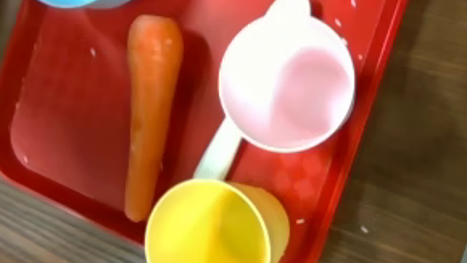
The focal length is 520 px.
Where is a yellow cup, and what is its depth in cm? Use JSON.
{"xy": [218, 221], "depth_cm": 35.4}
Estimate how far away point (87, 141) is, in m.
0.42
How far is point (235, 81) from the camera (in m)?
0.30
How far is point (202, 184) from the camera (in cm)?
29.9
